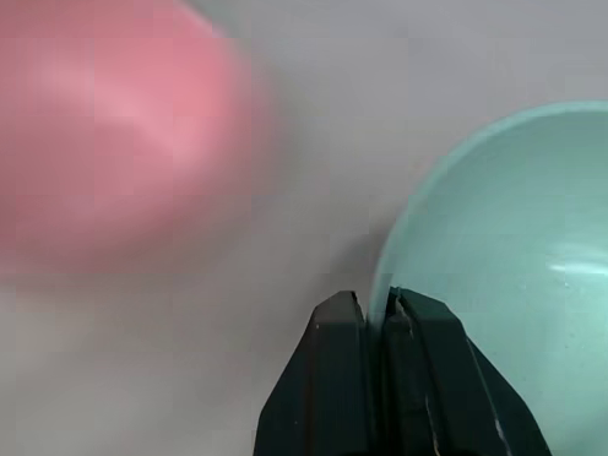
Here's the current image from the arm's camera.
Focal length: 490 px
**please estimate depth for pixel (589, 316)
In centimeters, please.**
13.2 centimeters

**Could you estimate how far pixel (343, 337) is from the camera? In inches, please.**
2.8 inches

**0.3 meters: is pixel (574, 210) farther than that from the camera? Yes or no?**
no

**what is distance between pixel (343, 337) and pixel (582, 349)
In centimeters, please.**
9.4 centimeters

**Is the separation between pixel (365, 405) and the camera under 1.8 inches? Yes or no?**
no

